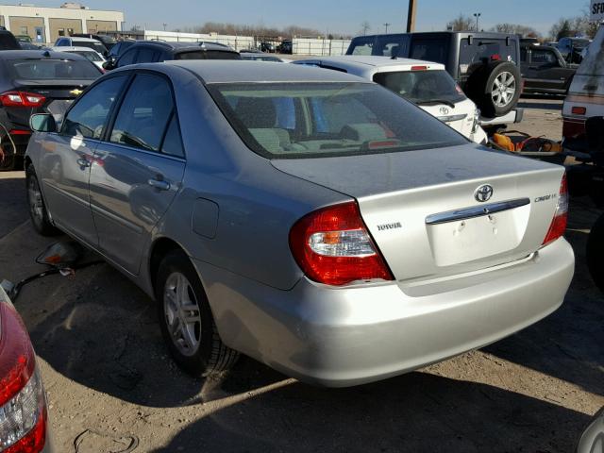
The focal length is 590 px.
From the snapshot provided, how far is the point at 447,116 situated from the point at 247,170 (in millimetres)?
4669

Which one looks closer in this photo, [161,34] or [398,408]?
[398,408]

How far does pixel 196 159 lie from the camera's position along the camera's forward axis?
2883mm

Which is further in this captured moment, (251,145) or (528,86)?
(528,86)

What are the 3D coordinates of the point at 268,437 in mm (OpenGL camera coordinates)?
(-149, -938, -2641)

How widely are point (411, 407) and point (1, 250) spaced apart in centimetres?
388

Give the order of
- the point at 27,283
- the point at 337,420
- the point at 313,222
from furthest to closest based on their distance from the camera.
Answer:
the point at 27,283 > the point at 337,420 > the point at 313,222

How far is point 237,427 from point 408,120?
6.24 feet

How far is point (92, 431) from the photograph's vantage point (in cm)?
271

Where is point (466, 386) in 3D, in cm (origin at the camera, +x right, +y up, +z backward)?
(85, -83, -307)

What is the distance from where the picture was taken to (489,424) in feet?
9.02

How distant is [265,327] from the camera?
243 cm

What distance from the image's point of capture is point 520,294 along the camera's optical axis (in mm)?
2637

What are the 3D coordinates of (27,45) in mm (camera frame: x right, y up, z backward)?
(-11341, 7476, -24562)

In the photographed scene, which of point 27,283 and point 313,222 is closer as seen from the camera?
point 313,222

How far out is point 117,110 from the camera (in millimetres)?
3789

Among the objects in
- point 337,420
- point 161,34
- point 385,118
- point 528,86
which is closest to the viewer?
point 337,420

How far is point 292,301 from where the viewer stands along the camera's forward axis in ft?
7.54

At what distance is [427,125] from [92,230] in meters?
2.30

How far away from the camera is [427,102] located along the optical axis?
265 inches

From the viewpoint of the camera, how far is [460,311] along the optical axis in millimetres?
2428

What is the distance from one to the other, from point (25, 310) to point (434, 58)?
754 centimetres

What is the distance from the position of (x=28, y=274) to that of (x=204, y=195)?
2.51 metres
